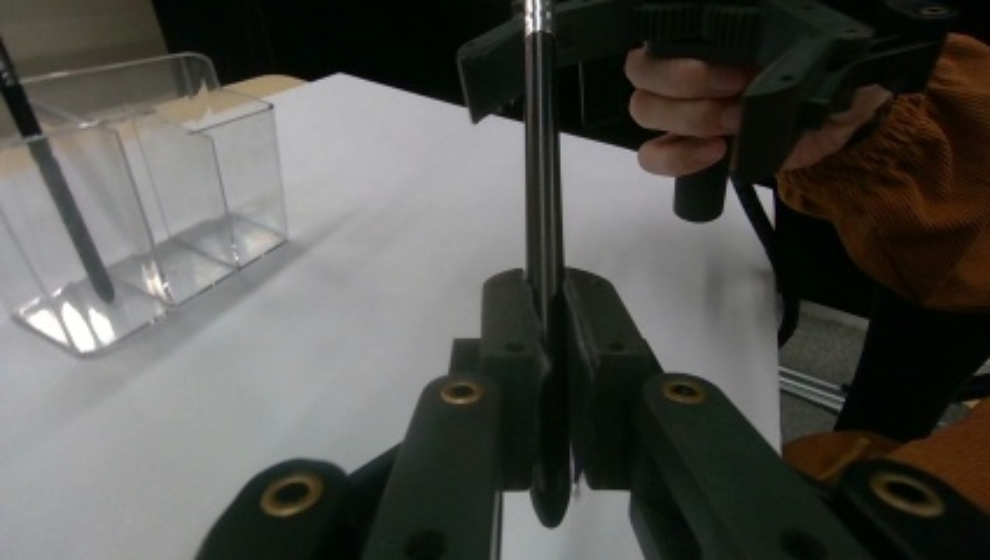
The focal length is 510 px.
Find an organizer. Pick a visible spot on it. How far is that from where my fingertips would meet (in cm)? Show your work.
Where the fingertips would meet: at (538, 314), depth ≈ 11.4 cm
Organizer: at (143, 197), depth ≈ 22.0 cm
Ahead = object depth - fingertip depth = 22.0 - 11.4 = 10.6 cm
Right of the fingertips ≈ -16.4 cm
Down from the fingertips ≈ -4.4 cm
Distance = √(ahead² + right² + down²) = √(10.6² + (-16.4)² + (-4.4)²) = 20.0 cm
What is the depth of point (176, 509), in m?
0.179
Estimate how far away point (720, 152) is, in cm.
21.9
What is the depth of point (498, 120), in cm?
53.9
